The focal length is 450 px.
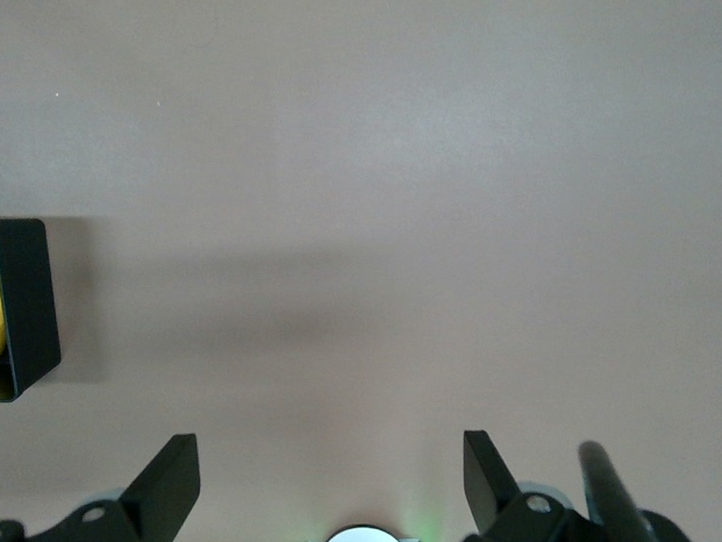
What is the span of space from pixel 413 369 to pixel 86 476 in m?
0.56

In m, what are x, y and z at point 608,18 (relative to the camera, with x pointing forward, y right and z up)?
(0.570, 0.315, 0.322)

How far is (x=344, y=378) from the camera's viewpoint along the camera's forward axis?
67.7 cm

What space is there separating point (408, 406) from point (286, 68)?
512mm

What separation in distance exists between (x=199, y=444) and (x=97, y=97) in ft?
1.74

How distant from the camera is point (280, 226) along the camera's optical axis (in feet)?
2.08

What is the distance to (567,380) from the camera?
669mm

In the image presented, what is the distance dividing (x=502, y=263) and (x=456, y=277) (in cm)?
6.8

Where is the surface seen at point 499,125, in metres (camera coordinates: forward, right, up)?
(0.599, 0.184, 0.194)

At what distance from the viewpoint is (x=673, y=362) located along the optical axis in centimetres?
65.9

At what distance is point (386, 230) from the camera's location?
0.63m

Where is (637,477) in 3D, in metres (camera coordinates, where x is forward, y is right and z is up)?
(0.698, 0.436, -0.325)

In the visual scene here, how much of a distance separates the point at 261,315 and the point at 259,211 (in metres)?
0.15

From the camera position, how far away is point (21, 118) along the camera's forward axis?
61.2 centimetres

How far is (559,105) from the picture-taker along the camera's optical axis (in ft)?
1.94

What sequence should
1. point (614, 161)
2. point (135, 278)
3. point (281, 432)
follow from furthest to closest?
point (281, 432), point (135, 278), point (614, 161)

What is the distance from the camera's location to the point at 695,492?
70.1cm

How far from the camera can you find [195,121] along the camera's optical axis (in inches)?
23.93

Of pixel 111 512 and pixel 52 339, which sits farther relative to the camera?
pixel 52 339

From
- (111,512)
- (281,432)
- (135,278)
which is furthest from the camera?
(281,432)

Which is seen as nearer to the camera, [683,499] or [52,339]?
[52,339]

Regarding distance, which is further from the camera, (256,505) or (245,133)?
(256,505)

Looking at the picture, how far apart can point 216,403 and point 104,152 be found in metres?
0.40
